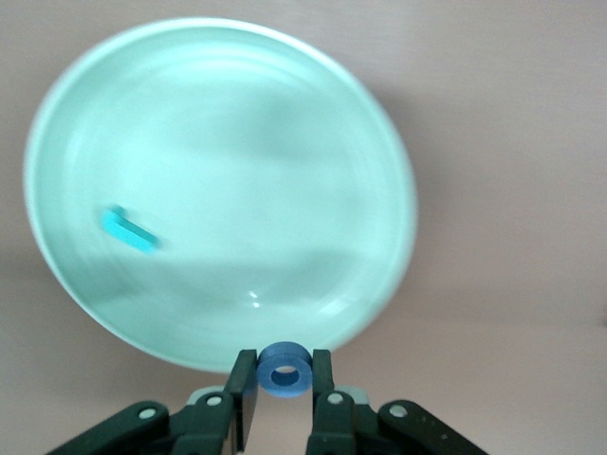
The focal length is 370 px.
Question: ok so the spot at 344,252 and the green plate at pixel 369,142, which one is further away from the camera in this shot
Answer unknown if you can't see it.
Answer: The spot at 344,252

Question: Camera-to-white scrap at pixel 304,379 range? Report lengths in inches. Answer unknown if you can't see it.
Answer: unknown

Question: What distance is the spot at 100,83 from the camera at? Report lengths in inches.
Answer: 6.7 in

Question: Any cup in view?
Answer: No

